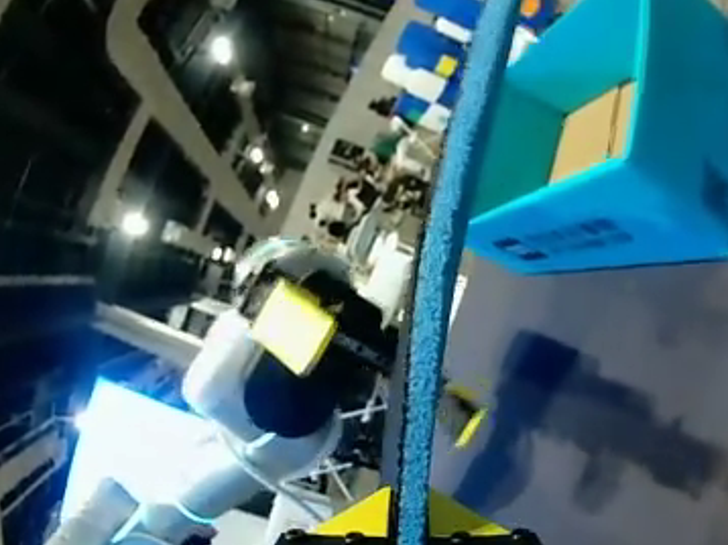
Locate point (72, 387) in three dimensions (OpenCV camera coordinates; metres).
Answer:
(-4.643, 1.575, 5.417)

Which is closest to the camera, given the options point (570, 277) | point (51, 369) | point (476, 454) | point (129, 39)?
point (570, 277)

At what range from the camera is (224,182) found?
7.431 m

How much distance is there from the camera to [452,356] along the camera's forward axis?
0.756 metres

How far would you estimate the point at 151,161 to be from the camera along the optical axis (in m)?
5.972

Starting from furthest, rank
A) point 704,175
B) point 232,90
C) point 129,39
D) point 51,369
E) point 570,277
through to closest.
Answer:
point 232,90, point 51,369, point 129,39, point 570,277, point 704,175

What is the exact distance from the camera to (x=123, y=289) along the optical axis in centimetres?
618.8

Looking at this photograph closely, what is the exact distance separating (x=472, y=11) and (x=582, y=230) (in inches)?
142.44

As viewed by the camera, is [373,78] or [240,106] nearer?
[373,78]

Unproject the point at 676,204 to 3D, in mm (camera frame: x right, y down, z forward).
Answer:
(216, -57, 242)

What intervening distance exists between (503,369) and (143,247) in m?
6.991

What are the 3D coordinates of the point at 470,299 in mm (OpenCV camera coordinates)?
(195, 49, 769)

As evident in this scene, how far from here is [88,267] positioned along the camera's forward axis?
541.0 centimetres

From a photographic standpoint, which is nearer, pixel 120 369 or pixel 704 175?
pixel 704 175

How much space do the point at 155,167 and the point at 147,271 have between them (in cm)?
169.7

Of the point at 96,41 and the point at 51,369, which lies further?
the point at 51,369

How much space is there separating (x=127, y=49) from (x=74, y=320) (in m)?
3.860

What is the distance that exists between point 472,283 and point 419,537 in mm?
742

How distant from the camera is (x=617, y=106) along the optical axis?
488mm

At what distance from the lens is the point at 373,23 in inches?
248.36

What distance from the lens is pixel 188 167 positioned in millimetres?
6790

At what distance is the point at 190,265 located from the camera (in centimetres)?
718.2

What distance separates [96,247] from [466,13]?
5.577 meters
